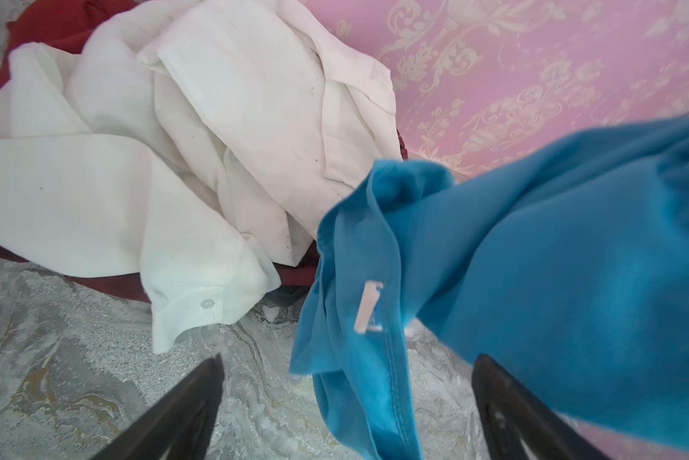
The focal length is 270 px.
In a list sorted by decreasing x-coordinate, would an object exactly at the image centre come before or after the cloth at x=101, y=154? Before.
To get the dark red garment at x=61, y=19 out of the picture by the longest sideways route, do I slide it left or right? Right.
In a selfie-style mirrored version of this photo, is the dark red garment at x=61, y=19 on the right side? Yes.
